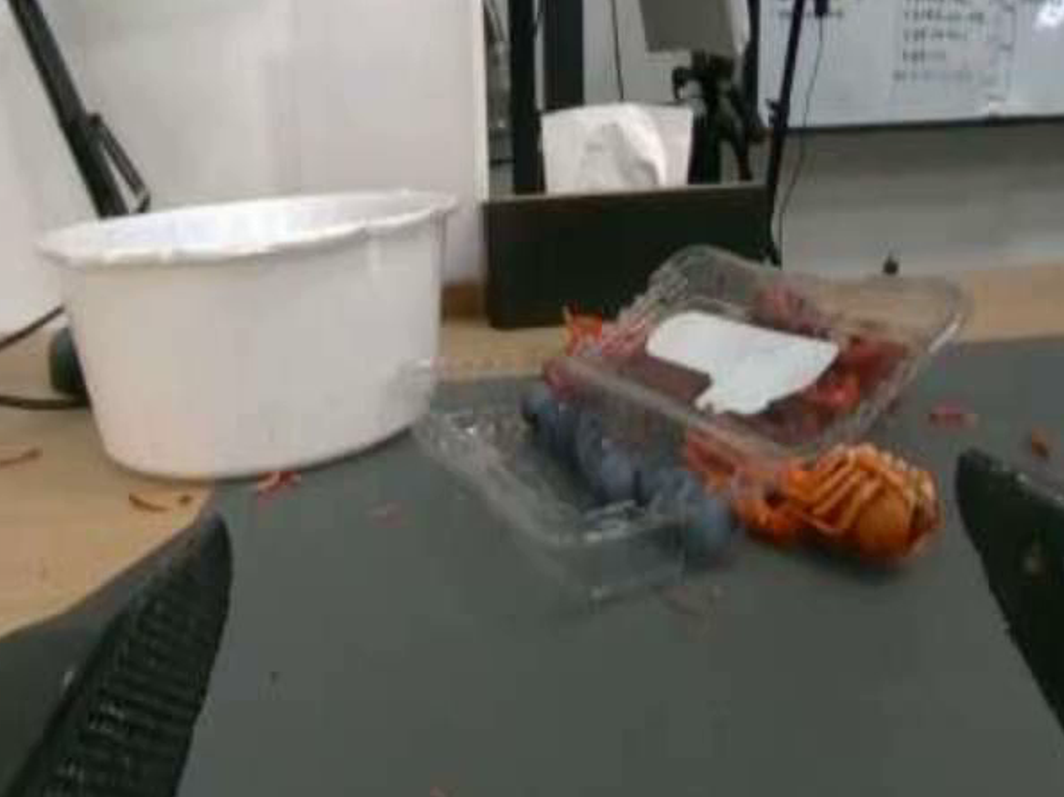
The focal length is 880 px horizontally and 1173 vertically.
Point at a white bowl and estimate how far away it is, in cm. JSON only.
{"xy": [257, 323], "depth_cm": 41.0}
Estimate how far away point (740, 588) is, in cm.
32.2
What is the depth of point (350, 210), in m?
0.60
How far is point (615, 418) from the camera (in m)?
0.41
